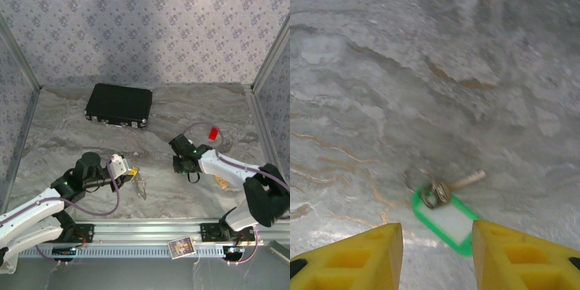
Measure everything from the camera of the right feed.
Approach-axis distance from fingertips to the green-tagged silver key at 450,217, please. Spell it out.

thirty-one millimetres

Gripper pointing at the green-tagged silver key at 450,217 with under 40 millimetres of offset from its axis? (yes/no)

yes

